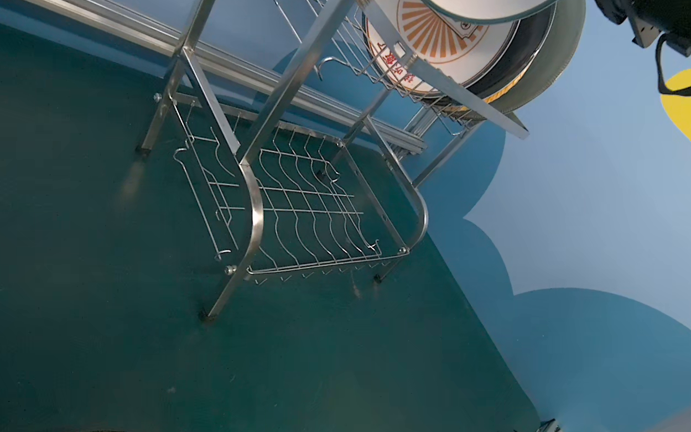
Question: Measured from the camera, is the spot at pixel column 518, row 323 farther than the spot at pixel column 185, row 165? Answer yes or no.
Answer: yes

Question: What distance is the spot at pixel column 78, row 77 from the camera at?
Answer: 20.5 in

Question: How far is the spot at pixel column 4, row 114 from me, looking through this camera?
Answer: 17.0 in

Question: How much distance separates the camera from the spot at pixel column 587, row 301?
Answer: 26.5 in

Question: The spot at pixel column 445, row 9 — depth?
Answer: 12.6 in

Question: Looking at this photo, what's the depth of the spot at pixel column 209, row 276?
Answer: 17.6 in

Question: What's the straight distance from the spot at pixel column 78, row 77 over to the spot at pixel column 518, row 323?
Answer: 32.8 in

